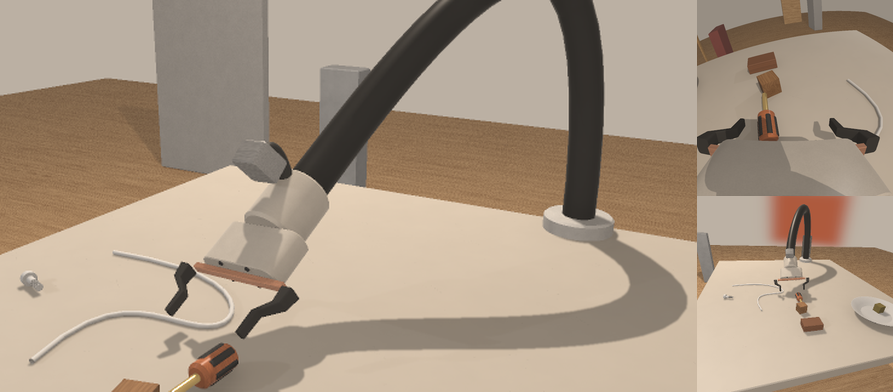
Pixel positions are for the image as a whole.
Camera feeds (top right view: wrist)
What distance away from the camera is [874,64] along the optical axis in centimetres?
25.4

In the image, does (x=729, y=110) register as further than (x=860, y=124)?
Yes

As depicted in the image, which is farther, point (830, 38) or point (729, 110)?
point (830, 38)

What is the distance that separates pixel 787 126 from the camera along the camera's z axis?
0.556 feet

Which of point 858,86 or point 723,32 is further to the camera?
point 723,32

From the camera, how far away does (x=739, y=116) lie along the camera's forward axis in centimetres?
18.7

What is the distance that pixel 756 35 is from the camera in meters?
2.50

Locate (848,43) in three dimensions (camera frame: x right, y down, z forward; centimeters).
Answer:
(15.2, -15.2, 33.1)

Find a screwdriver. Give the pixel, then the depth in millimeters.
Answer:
(767, 123), 146 millimeters

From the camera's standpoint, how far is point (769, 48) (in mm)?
345

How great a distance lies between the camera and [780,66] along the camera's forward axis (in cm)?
27.2

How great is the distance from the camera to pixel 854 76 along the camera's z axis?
0.750ft

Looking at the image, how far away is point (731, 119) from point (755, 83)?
3.37 inches

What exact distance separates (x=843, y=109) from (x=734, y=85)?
0.20 metres

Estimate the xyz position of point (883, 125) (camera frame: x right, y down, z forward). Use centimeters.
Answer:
(12.4, 3.9, 15.2)

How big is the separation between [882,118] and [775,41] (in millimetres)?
350

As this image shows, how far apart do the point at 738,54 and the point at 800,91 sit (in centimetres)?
24.3

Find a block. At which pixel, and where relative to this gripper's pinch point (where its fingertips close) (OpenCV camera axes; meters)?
(762,63), offset (-0.057, -0.095, 0.120)

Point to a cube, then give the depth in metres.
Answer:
[769, 84], 0.193 metres

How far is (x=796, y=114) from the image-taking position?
0.597ft
